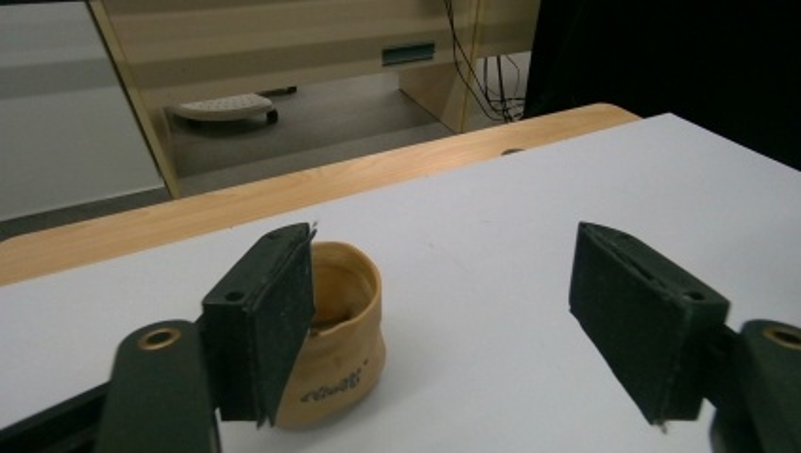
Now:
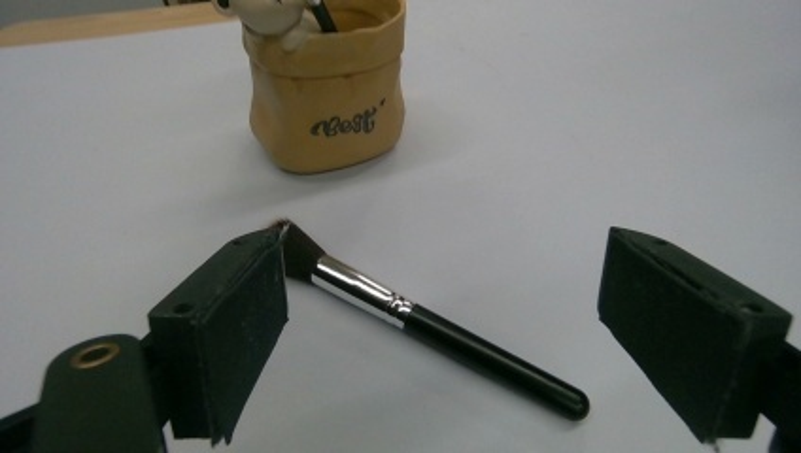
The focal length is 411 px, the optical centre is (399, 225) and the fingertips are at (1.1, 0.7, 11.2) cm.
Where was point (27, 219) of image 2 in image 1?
out of view
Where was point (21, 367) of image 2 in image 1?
out of view
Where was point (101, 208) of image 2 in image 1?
out of view
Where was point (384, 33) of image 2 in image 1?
[364, 319]
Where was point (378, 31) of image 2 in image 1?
[359, 319]
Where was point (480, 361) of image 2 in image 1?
out of view
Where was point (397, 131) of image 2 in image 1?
[380, 367]
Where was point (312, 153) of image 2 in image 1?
[303, 415]
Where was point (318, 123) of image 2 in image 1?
[308, 394]
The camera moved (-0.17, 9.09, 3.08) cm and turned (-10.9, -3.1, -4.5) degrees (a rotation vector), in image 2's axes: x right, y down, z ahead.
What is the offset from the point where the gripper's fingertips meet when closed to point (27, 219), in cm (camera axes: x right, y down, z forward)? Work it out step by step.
Match in image 1: out of view, so can't triangulate
Depth ≈ 19.7 cm
Right of the camera ≈ -18.1 cm
Down from the camera ≈ -0.3 cm
Offset = (right, down, depth) − fingertips = (-18.1, -0.3, 19.7) − (1.1, 0.7, 11.2) = (-19.2, -1.0, 8.5) cm
Between the fingers? no
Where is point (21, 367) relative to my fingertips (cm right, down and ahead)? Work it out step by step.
Match in image 1: out of view, so can't triangulate
Depth ≈ 15.2 cm
Right of the camera = (x − centre x) × depth ÷ focal length = (21 − 399) × 15.2 ÷ 411 = -14.0 cm
Down from the camera = (y − centre y) × depth ÷ focal length = (367 − 225) × 15.2 ÷ 411 = 5.3 cm
Offset = (right, down, depth) − fingertips = (-14.0, 5.3, 15.2) − (1.1, 0.7, 11.2) = (-15.1, 4.6, 4.0) cm
Between the fingers? no
